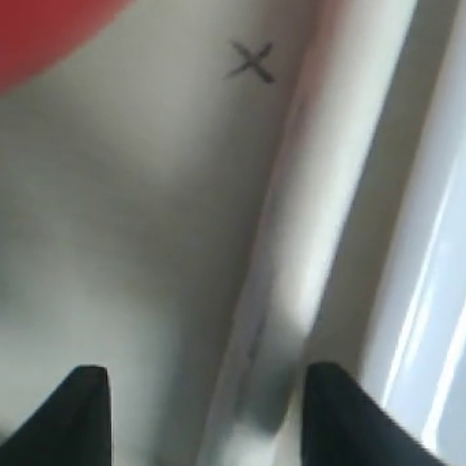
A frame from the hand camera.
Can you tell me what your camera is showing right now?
I see a blurry close-up of a pale surface with a small dark X drawn on it, a long whitish rod-like shape and a shiny white edge to the right, something red in the top left corner, and my two dark gripper fingers at the bottom.
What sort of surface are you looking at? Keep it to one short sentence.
It's a plain, pale greyish-cream surface.
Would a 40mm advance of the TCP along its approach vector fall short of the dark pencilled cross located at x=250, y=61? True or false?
false
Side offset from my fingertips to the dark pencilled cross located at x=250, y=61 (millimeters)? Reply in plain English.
Close to 8mm right.
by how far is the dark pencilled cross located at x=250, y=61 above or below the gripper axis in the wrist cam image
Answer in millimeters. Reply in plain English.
60mm up.
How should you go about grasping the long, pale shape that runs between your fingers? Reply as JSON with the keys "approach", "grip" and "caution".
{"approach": "line the fingers up on either side of its long body", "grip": "close gently across its narrow width", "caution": "avoid bumping the shiny white edge to its right"}
